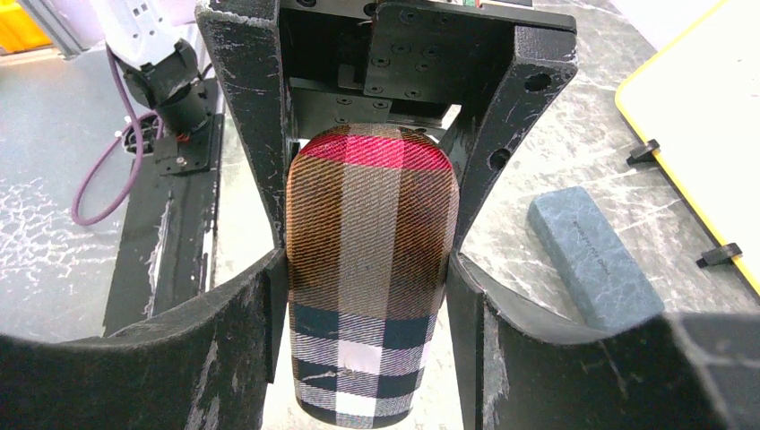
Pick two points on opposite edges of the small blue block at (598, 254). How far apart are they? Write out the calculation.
Physical size ≈ 7.3 cm
Edge pixels: (560, 277), (621, 242)
Size in the image = √((621 − 560)² + (277 − 242)²) = 70 px
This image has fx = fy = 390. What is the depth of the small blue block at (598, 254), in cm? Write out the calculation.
Distance from the camera = focal length × physical size / size in the image = 390 × 7.3 / 70 = 40.7 cm
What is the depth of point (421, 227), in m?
0.132
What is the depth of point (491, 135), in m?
0.134
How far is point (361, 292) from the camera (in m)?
0.143
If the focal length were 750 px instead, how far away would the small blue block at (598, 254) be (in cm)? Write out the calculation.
Distance from the camera = focal length × physical size / size in the image = 750 × 7.3 / 70 = 78.2 cm
